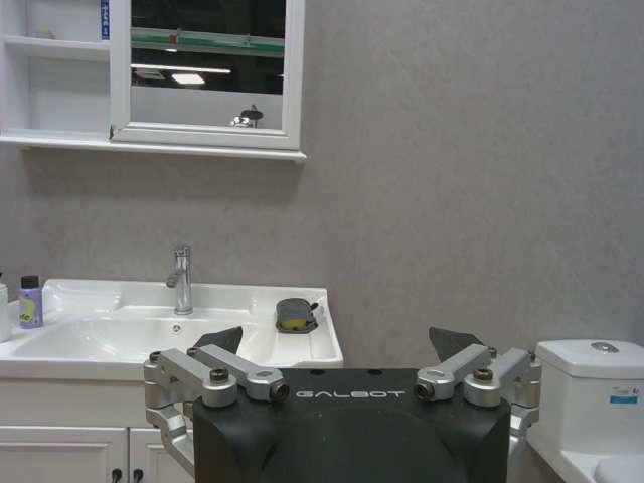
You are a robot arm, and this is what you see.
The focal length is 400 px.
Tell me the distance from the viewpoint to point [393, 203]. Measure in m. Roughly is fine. 1.18 meters
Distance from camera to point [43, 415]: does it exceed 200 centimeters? no
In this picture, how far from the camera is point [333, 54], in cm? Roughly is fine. 111 centimeters
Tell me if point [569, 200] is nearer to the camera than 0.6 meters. no
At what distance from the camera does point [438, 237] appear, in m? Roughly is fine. 1.20 meters
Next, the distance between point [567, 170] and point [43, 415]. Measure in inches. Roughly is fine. 58 inches
